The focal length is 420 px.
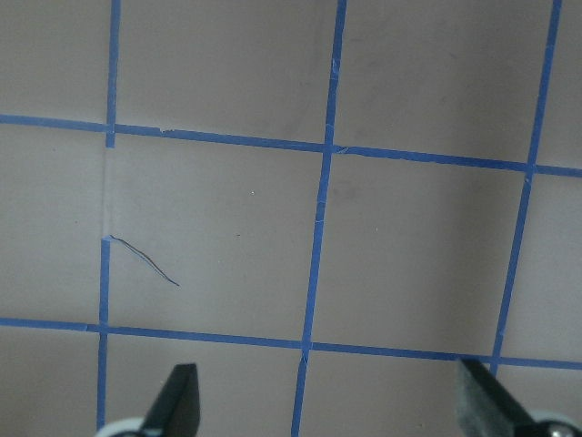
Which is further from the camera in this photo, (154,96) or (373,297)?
(373,297)

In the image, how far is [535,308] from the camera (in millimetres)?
519

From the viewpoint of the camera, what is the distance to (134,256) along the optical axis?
0.499m

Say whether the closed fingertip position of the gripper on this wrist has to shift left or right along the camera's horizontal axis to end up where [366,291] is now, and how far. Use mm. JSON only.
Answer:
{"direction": "right", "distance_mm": 77}

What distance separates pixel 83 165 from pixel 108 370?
0.251 metres

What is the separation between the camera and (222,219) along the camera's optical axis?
494 millimetres

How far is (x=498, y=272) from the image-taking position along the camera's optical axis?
1.678ft

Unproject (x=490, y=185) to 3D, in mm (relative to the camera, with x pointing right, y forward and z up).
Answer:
(231, 495, 39)

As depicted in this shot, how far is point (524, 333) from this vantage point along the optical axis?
20.62 inches

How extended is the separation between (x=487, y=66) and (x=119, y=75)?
16.16 inches

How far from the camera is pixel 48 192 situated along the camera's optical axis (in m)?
0.485

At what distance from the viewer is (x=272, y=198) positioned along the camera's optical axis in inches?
19.36

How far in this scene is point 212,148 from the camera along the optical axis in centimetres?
48.1

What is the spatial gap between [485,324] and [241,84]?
40.9cm

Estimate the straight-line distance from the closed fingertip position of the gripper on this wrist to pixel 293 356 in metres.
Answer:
0.379

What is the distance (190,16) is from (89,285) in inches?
12.95

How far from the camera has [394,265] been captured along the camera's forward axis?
0.507 metres

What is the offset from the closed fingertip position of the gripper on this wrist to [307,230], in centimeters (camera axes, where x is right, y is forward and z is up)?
(0.6, 33.8, 4.3)

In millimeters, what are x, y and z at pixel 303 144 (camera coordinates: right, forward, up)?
(12, 483, 85)

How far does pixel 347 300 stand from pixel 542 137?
29.5 cm

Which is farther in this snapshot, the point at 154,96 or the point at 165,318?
the point at 165,318

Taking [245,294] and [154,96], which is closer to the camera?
[154,96]

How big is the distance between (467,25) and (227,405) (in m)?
0.530

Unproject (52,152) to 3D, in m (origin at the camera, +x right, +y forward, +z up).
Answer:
(-0.273, 0.478, 0.075)

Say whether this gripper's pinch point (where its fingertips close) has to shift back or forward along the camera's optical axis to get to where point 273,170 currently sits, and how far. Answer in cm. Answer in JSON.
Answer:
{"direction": "forward", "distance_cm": 32.7}
